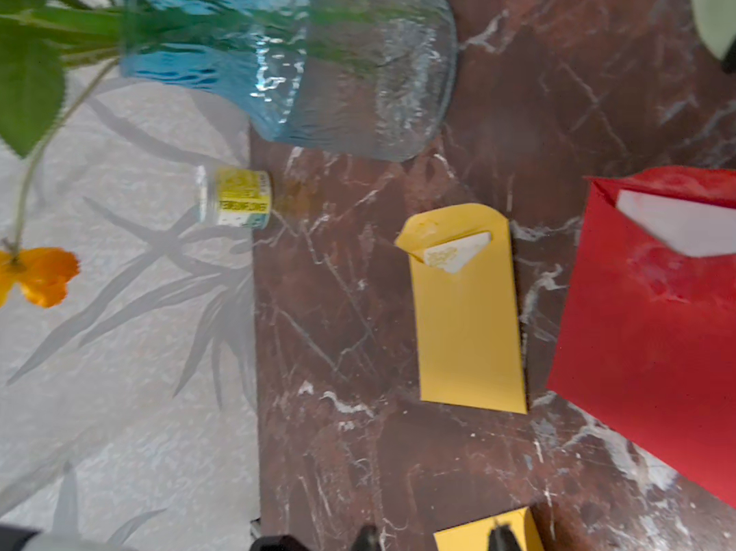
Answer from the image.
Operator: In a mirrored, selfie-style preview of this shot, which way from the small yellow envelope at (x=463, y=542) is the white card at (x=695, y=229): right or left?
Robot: Left.
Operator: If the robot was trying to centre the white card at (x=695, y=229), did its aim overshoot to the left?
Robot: Yes.
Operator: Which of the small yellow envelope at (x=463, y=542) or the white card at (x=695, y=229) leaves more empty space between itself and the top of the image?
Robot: The small yellow envelope.
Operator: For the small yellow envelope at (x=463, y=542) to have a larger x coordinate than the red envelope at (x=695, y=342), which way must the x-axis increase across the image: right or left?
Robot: Left.
